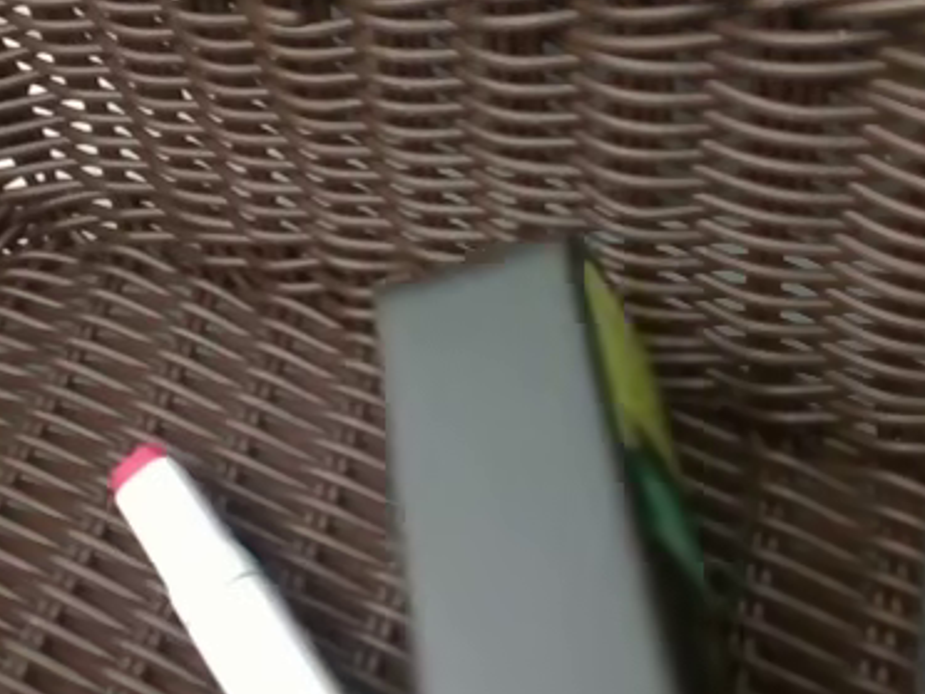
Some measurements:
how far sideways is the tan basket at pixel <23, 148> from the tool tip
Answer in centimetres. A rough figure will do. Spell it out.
Left eight centimetres.
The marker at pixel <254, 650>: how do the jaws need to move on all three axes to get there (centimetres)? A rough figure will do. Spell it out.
Left three centimetres, then down nine centimetres, then forward eleven centimetres.
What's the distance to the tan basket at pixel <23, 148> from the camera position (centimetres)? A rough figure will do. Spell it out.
Thirty-one centimetres.
